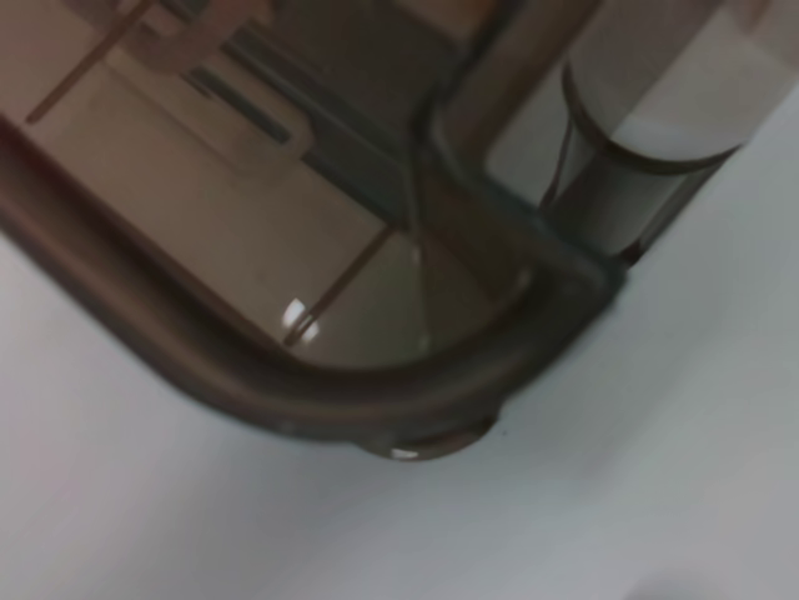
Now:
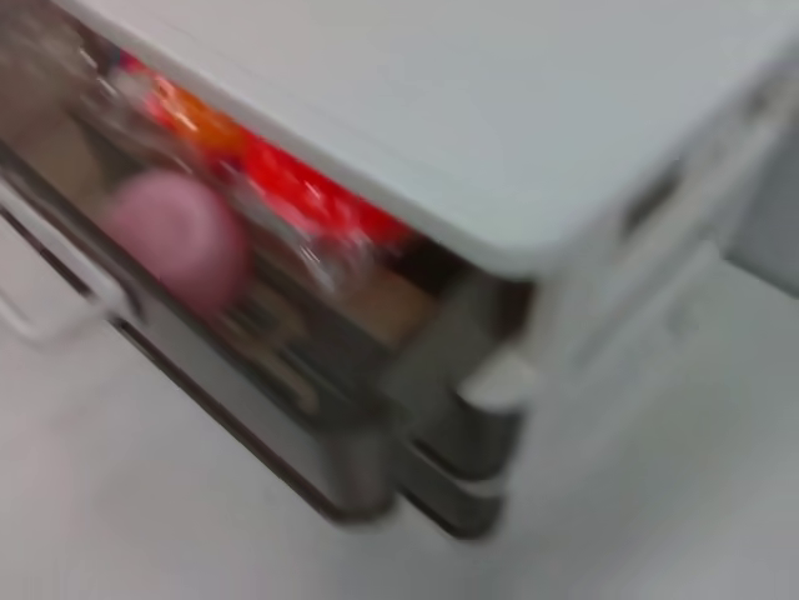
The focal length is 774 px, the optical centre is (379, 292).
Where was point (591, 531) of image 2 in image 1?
[721, 291]
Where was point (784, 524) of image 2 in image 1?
out of view
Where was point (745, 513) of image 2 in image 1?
out of view
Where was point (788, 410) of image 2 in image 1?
out of view
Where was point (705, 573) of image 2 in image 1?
out of view
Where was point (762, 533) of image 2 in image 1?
out of view
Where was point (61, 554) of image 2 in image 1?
out of view
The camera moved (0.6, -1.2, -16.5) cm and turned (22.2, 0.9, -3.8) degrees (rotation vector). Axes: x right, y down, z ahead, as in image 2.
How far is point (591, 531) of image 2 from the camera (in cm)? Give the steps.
Same point in image 1: (721, 291)
Lens distortion: small
Without the rotation = (721, 291) rotated by (-22.2, -0.9, 3.8) degrees = (724, 631)
Disparity in x = 724 - 591 = 133 px
Pixels from centre = 724 - 379 = 345 px
Depth = (focal length * move right - pixels from centre * move ahead) / disparity = (774 * 0.6 - 345 * (-16.5)) / 133 = (464.4 - (-5692.5)) / 133 = 6156.9 / 133 = 46.3 cm
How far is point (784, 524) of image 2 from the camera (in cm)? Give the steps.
Same point in image 1: out of view, so can't triangulate
Depth: about 46.8 cm
